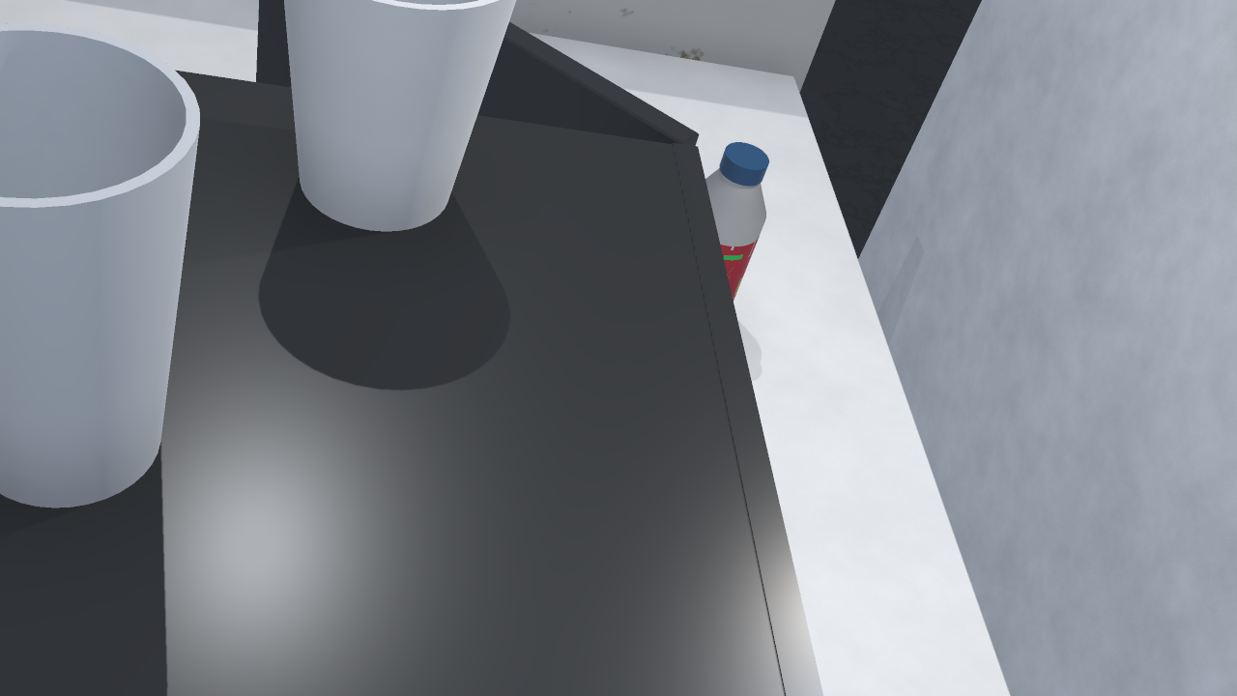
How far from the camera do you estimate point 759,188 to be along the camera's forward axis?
802 millimetres

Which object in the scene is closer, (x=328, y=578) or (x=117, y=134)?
(x=117, y=134)

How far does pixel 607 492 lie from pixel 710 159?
68.6cm

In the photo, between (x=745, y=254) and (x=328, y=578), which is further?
(x=745, y=254)

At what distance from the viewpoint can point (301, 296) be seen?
16.05 inches

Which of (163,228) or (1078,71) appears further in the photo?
(1078,71)

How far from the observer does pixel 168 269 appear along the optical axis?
0.292 m

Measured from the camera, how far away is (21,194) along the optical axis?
316 mm

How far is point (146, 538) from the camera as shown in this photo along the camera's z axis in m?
0.328

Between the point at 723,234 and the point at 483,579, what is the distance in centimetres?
49.2

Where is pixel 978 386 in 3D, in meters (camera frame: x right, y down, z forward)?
(0.318, 0.034, 1.080)

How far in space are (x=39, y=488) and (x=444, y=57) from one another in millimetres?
174

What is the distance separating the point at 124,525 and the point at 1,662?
0.155ft

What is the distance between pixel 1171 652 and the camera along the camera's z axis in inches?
31.60

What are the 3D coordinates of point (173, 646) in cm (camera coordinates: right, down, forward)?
(-11.2, 7.5, 30.7)

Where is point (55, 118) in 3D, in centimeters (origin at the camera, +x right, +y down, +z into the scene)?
(-14.1, -5.8, 30.6)

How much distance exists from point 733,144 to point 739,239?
6.2 centimetres

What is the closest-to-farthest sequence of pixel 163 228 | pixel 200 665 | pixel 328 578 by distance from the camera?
pixel 163 228, pixel 200 665, pixel 328 578

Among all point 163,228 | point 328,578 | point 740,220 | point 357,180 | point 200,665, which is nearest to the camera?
point 163,228

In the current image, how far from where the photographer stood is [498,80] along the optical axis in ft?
1.881

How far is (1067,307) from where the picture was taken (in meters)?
0.960

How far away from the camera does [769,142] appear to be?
1.070 meters

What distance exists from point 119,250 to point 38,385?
4.6cm
